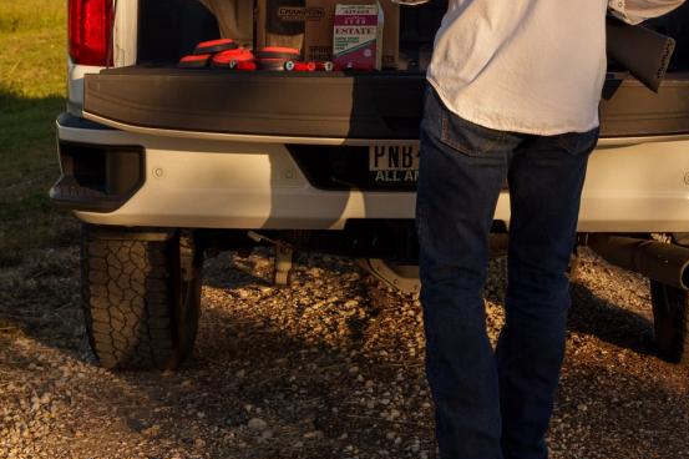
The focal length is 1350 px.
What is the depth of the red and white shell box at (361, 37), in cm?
432.0
